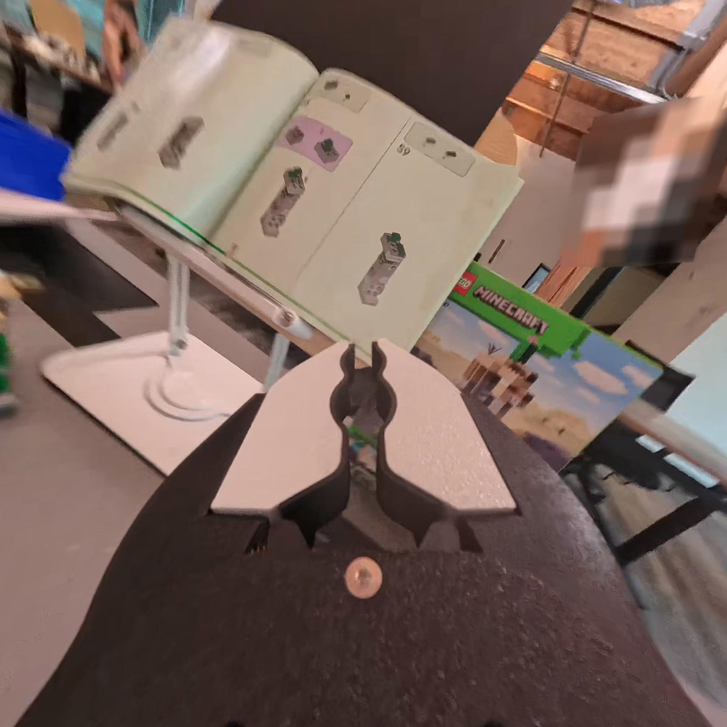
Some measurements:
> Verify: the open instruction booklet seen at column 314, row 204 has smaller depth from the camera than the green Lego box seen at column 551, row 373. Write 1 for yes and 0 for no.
1
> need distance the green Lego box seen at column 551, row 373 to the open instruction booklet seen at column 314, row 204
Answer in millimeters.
Best guess: 244 millimeters.
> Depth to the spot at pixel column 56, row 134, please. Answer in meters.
Close to 2.884 meters.
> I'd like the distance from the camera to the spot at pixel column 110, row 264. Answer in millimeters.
496 millimeters, roughly.
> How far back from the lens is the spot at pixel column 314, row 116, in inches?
It's 9.4 inches away.
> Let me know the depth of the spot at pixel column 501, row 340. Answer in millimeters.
It's roughly 277 millimeters from the lens.
